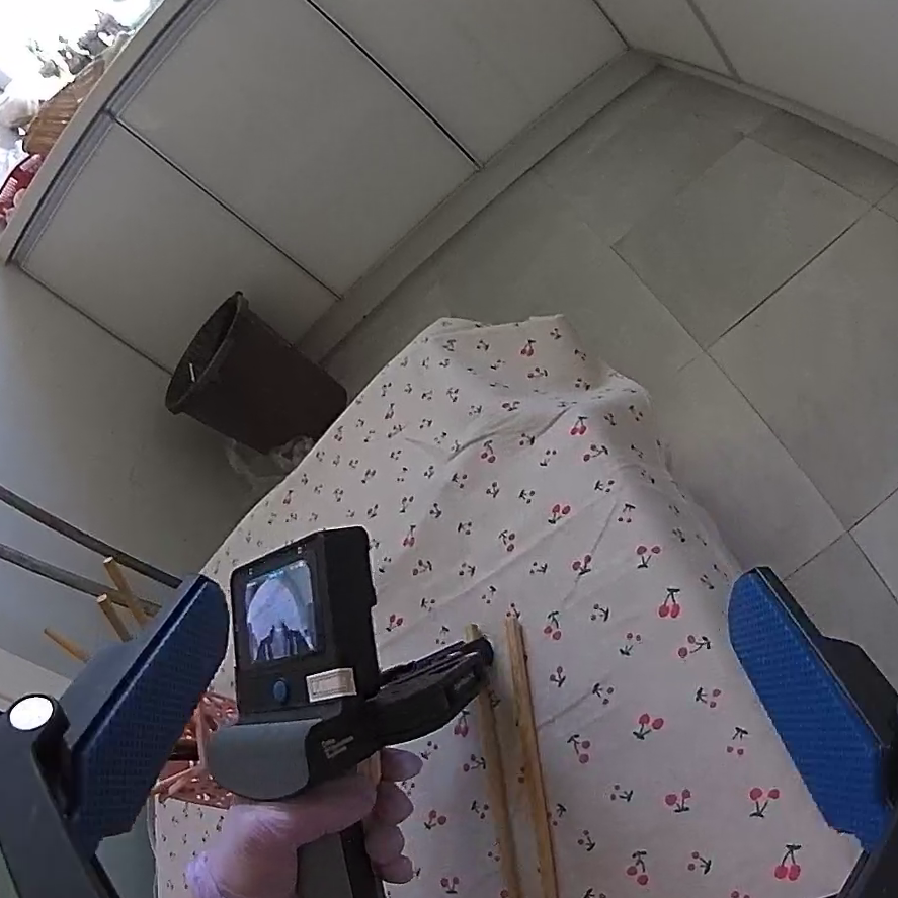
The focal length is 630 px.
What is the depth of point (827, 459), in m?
0.547
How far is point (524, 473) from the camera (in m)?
0.439
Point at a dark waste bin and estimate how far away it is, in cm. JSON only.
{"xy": [249, 375], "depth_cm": 106.2}
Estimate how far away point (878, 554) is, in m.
0.465
